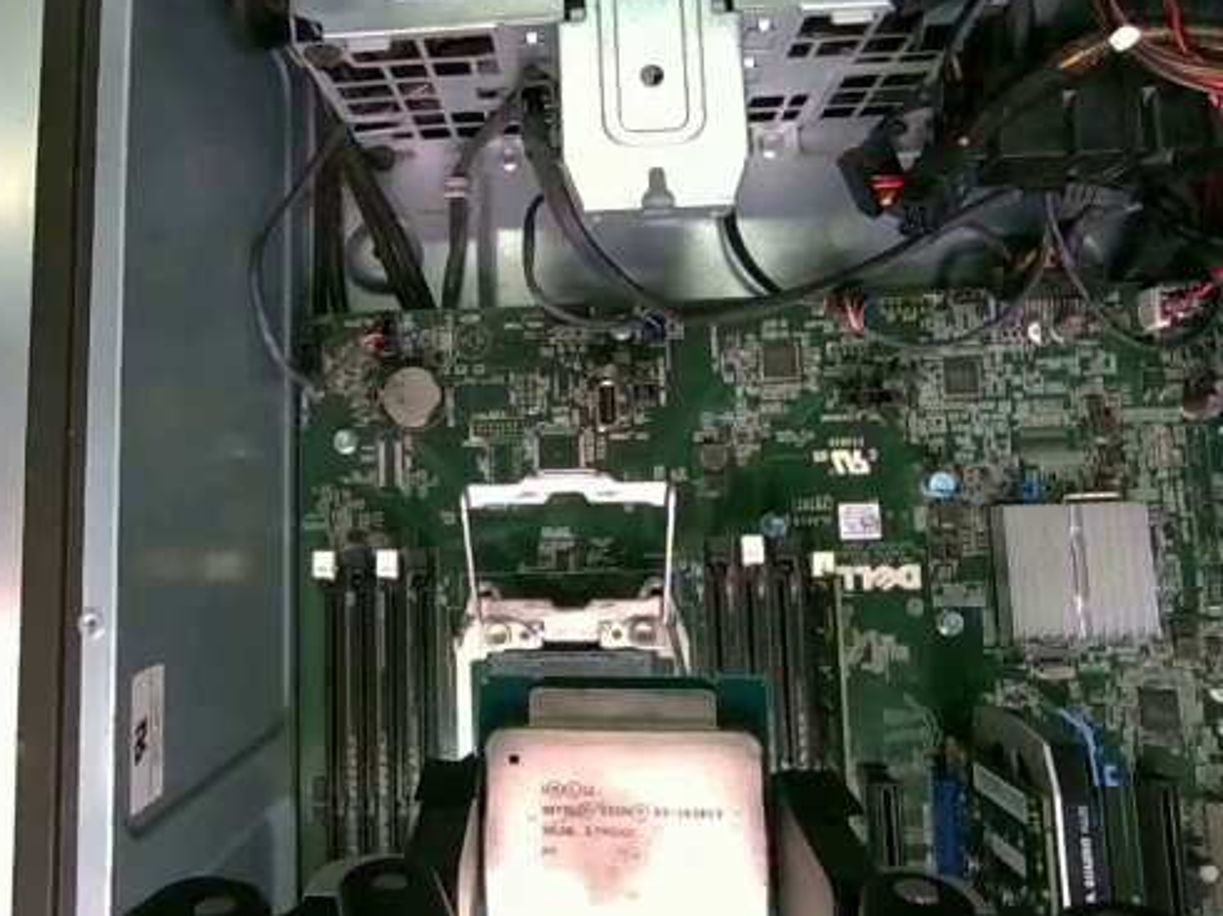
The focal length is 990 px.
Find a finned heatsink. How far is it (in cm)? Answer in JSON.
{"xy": [1071, 575], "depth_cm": 30.2}
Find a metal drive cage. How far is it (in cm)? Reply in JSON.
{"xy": [642, 26], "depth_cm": 25.9}
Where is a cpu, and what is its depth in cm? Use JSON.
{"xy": [617, 829], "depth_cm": 14.0}
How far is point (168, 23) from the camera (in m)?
0.229
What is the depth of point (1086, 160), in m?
0.259
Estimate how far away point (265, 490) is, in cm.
30.9
